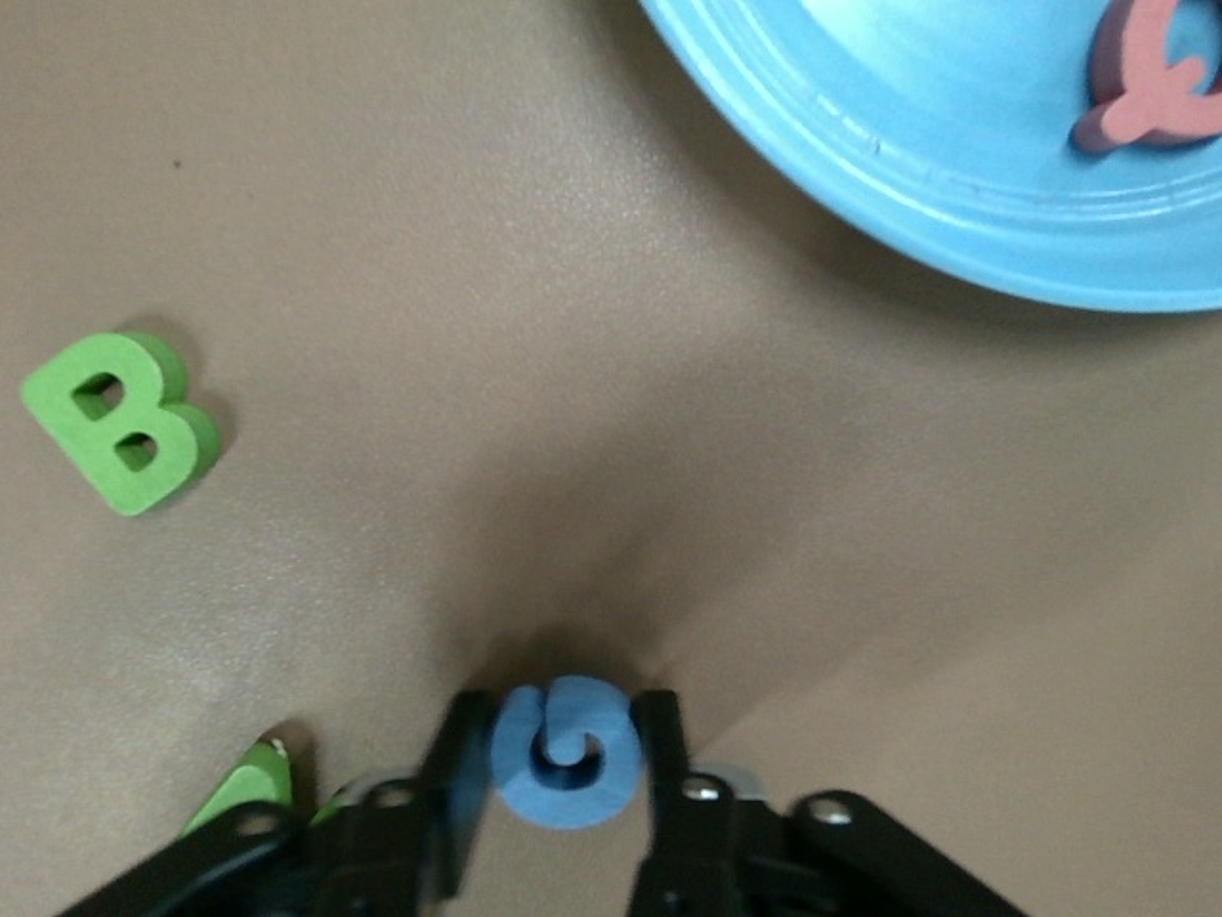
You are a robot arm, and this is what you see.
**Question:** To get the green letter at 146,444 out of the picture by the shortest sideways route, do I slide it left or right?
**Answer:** left

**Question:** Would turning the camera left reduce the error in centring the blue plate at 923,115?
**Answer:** no

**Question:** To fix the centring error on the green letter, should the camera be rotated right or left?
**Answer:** left

